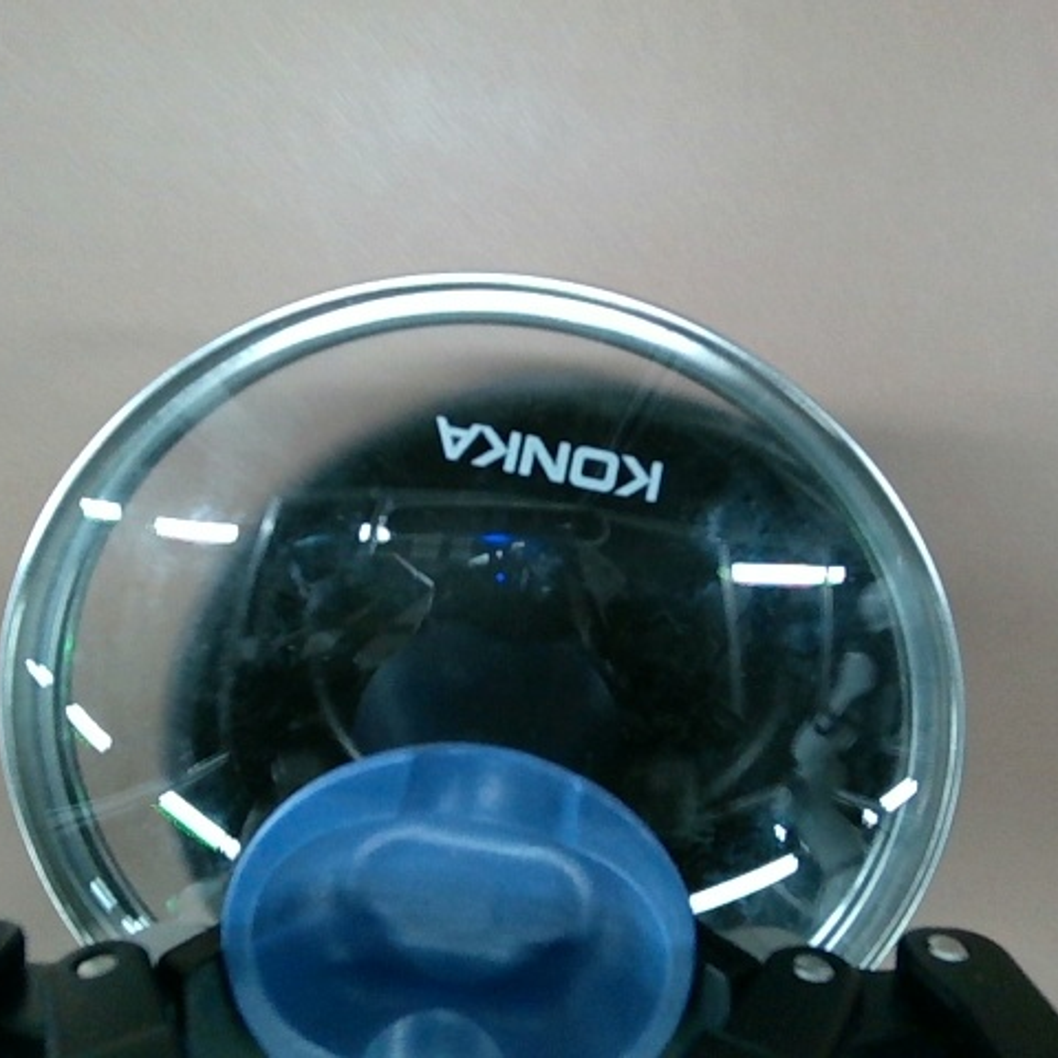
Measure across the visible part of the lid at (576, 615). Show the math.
True span ≈ 19.4 cm
Edges: (12, 598), (950, 627)
Apparent span = sqrt((950 - 12)^2 + (627 - 598)^2) = 938 px
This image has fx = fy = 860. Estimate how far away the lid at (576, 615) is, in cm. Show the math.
Distance from the camera = focal length * true span / apparent span = 860 * 19.4 / 938 = 17.8 cm
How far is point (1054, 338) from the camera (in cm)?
24.4
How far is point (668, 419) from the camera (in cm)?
18.5
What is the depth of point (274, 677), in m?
0.183
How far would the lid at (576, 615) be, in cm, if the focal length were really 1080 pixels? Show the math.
Distance from the camera = focal length * true span / apparent span = 1080 * 19.4 / 938 = 22.3 cm
